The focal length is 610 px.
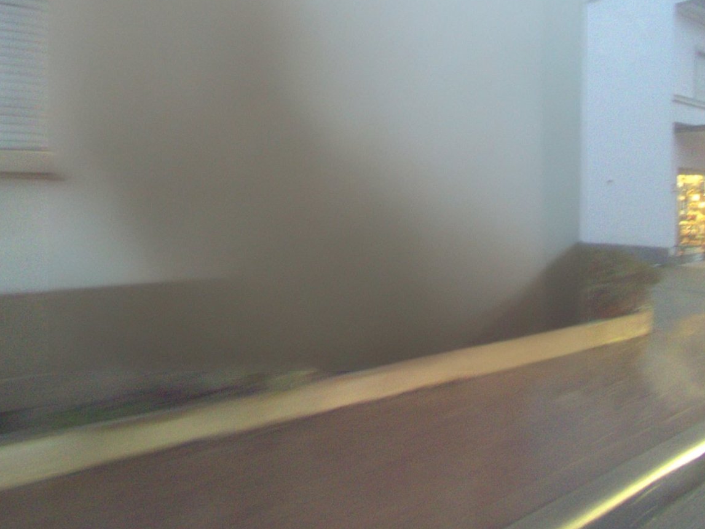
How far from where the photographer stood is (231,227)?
14.7 ft

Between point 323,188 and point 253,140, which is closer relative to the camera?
point 253,140

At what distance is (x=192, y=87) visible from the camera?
4.20m

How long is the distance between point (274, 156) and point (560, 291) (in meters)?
4.21

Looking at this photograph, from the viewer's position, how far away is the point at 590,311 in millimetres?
6935

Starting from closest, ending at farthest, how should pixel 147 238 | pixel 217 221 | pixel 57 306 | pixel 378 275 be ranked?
pixel 57 306 < pixel 147 238 < pixel 217 221 < pixel 378 275

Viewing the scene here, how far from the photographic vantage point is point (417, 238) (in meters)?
5.44

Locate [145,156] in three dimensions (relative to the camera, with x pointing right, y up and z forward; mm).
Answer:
(-1403, 704, 4096)

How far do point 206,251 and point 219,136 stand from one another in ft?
2.65

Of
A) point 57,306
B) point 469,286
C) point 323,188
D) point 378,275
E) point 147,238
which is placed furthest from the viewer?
point 469,286

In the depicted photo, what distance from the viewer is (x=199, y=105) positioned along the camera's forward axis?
4.24 meters

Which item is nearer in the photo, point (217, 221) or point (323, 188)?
point (217, 221)

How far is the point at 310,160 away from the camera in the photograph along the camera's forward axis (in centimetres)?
480

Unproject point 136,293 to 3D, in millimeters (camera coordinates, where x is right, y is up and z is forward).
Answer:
(-1398, -178, 3996)

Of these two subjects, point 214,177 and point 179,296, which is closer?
point 179,296

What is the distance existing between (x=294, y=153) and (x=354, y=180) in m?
0.54

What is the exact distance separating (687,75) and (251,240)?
52.5 feet

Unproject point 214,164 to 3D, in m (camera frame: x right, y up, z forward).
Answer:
(-1.00, 0.69, 4.37)

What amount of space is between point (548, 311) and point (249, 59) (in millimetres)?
4535

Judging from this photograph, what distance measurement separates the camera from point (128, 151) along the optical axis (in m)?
4.04

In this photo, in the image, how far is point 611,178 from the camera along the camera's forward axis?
1754cm

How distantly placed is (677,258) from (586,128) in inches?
174

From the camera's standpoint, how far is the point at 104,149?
13.0 ft
